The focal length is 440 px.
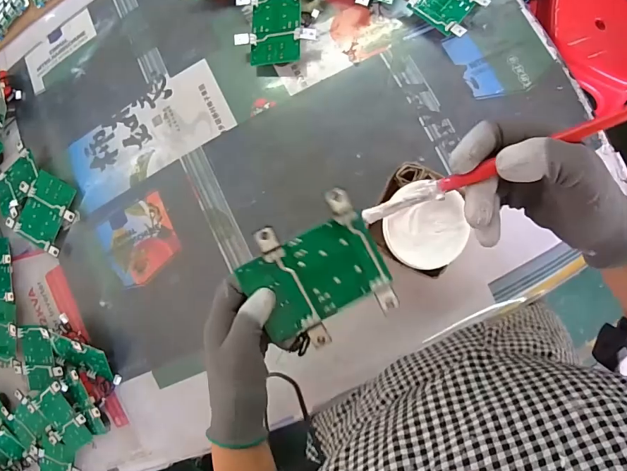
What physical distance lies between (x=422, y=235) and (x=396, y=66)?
24.4cm

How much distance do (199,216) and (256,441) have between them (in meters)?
0.35

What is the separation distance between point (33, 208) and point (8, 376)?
1.128 feet

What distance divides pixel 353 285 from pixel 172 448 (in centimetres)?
43.7

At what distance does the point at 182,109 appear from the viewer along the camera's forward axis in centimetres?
60.0

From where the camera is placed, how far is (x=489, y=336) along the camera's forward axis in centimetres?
42.8

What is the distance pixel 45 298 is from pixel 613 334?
778 mm

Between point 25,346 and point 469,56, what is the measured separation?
2.750 feet

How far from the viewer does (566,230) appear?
0.852ft

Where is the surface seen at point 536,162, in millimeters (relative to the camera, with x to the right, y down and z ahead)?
(128, -41, 223)

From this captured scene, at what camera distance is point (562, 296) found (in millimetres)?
1225

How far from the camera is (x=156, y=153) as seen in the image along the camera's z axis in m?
0.60

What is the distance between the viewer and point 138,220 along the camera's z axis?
606mm

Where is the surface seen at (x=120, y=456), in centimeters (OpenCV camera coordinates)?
(-31.3, 36.7, 60.1)

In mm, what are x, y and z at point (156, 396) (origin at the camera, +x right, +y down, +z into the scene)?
(-234, 243, 591)

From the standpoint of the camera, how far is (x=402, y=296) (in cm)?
56.6

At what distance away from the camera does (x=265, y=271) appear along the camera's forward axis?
14.07 inches

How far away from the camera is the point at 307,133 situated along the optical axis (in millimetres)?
579
